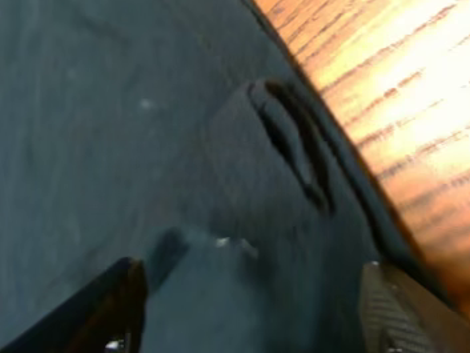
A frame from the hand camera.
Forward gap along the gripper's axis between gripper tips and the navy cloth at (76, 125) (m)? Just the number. 0.085
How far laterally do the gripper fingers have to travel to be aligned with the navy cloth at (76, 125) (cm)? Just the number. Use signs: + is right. -7.1
